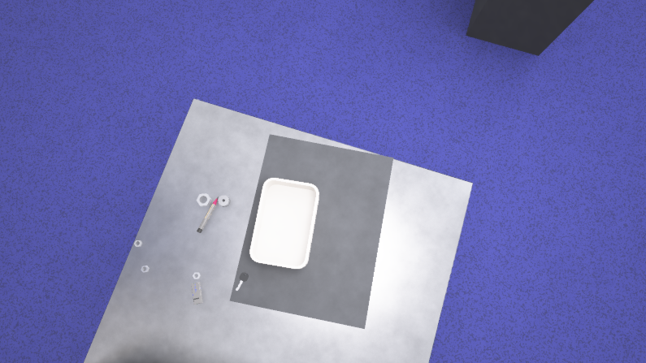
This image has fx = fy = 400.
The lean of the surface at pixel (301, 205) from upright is 90°.
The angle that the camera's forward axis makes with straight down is 13°.
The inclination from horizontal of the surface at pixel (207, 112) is 0°.
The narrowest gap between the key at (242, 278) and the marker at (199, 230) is 15.2 cm.
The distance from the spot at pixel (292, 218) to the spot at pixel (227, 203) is 17.7 cm.
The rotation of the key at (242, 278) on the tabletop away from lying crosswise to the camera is 62°.
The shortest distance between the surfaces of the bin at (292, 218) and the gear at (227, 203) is 8.7 cm.
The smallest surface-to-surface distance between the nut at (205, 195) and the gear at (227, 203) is 2.1 cm.
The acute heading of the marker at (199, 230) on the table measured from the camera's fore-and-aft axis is 26°.
